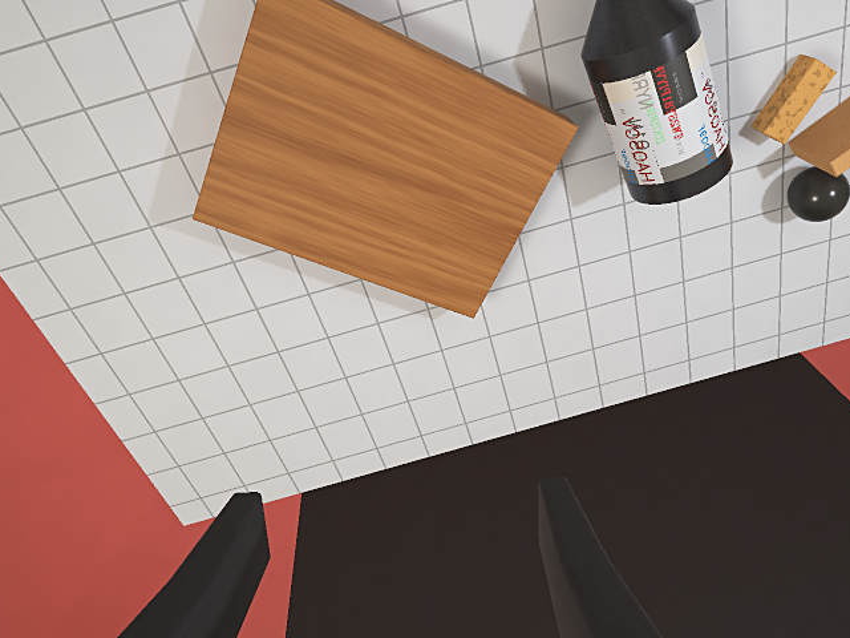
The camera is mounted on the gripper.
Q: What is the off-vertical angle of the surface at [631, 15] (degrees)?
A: ~51°
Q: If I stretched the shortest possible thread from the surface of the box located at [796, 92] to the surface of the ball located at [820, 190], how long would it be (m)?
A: ~0.030 m
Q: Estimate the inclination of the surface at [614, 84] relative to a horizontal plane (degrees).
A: ~52°
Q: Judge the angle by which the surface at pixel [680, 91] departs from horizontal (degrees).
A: ~7°
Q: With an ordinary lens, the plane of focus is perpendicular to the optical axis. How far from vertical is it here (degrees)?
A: ~59°
